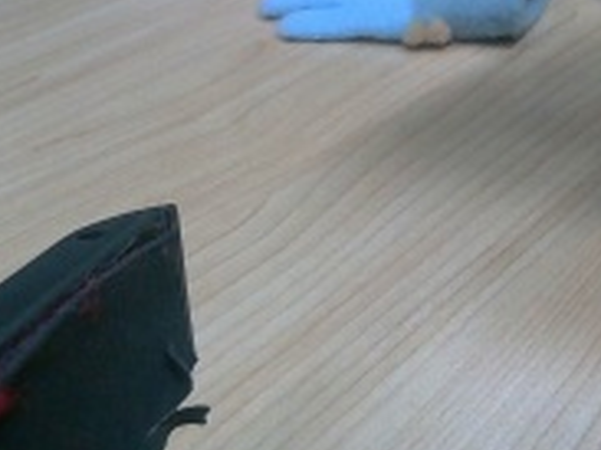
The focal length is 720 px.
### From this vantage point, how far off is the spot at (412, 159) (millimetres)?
Depth: 221 millimetres.

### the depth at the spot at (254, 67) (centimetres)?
That's 29.3 centimetres.

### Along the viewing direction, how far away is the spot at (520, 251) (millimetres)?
The camera is 180 millimetres from the spot at (520, 251).

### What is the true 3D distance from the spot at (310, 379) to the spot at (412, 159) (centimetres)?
Best guess: 8.6 centimetres.

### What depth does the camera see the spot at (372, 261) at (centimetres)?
19.0 centimetres from the camera.

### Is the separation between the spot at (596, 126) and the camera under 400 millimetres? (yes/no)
Yes

